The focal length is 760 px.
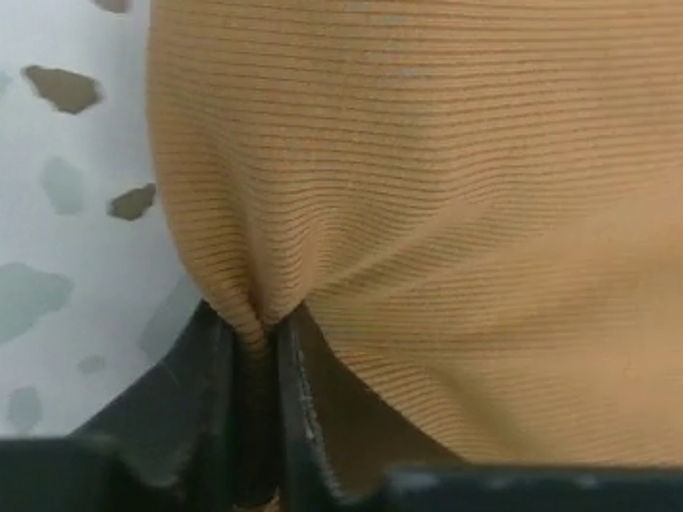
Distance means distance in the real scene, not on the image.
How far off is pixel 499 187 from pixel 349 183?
32 mm

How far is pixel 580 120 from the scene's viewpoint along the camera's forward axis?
153mm

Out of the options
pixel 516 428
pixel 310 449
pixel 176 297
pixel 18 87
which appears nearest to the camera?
pixel 310 449

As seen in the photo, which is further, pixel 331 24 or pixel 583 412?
pixel 583 412

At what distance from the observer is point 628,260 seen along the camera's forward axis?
0.177 m

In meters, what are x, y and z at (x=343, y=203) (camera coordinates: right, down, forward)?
(0.000, -0.010, 0.138)

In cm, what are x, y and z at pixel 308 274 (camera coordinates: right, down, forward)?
(-0.6, 0.3, 13.8)

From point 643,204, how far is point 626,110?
0.075ft

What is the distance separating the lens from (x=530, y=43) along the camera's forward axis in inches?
5.65

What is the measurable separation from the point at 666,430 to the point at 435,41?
121mm

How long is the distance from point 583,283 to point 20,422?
125 millimetres

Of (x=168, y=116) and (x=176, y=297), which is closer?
(x=168, y=116)

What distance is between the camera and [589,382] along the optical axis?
0.599 ft

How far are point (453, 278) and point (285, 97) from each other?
0.054 m

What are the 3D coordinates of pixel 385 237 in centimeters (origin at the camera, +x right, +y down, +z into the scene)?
(0.8, -0.4, 14.5)

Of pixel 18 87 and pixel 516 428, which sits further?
pixel 516 428

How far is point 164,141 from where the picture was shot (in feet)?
0.432

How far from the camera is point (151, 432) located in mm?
80

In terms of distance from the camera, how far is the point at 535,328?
0.566 ft

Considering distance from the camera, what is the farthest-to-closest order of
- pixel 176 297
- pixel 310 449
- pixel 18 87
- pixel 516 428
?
pixel 516 428 → pixel 176 297 → pixel 18 87 → pixel 310 449

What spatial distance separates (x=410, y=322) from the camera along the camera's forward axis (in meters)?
0.159

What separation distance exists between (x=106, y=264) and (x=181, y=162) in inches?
1.10

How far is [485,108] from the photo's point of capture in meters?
0.141
